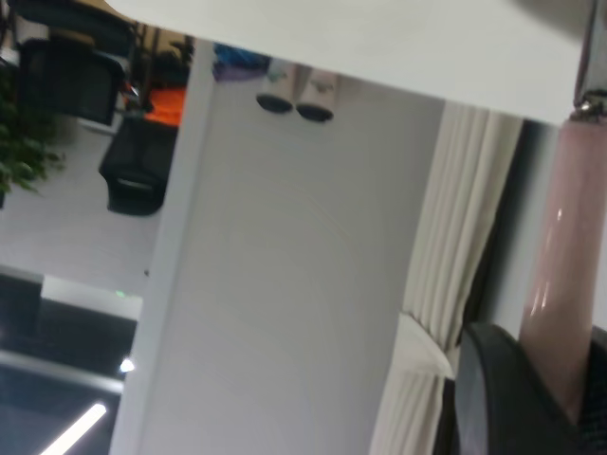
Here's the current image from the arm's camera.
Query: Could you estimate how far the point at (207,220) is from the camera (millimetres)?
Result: 1449 mm from the camera.
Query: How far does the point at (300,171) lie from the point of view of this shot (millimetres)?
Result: Depth: 1455 mm.
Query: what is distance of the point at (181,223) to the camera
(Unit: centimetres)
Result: That's 144.9 cm.
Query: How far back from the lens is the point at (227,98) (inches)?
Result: The point at (227,98) sits about 57.8 in away.
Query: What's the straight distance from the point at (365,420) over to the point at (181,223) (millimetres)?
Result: Around 660 mm.
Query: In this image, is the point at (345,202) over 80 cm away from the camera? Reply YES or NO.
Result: YES.
